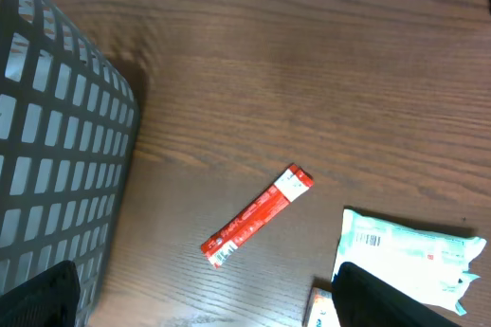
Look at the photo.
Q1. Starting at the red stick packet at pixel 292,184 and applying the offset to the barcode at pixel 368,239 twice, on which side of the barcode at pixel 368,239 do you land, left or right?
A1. Right.

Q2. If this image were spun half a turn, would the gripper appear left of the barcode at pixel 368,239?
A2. No.

